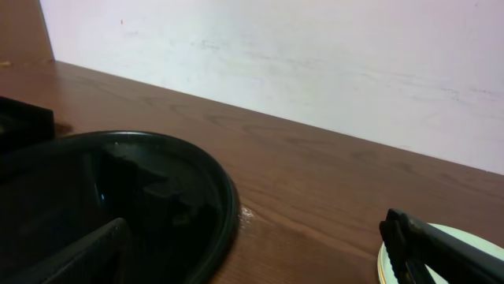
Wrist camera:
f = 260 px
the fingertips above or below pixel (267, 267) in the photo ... Above.
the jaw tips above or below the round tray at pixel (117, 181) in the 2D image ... Below.
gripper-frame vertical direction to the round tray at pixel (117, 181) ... Down.
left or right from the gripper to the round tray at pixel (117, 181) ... Left.
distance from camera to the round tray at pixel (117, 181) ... 15in.
